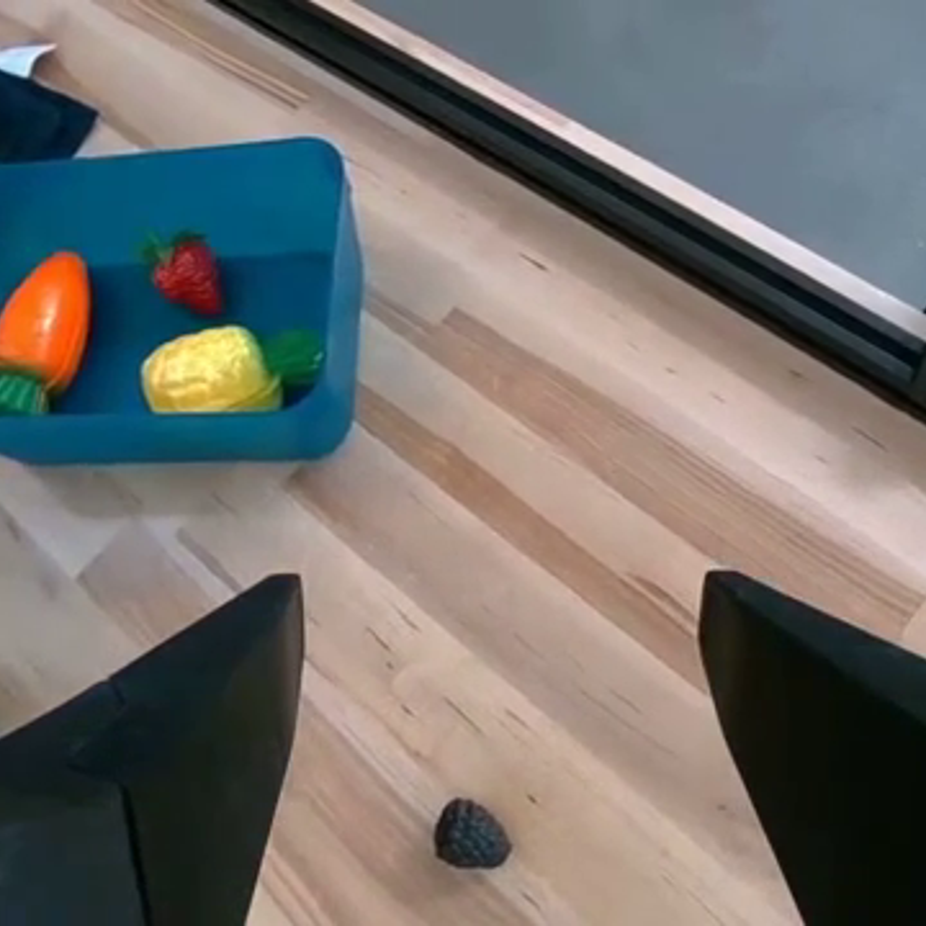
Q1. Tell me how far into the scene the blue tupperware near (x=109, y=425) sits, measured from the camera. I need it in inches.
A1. 13 inches

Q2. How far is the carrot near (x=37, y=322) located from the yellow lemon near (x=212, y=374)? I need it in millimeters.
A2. 102 millimeters

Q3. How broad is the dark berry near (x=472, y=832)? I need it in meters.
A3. 0.03 meters

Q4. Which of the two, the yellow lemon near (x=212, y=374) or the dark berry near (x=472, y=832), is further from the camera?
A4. The yellow lemon

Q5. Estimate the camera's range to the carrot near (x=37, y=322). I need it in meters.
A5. 0.38 meters

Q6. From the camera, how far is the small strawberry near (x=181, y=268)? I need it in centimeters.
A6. 38 centimeters

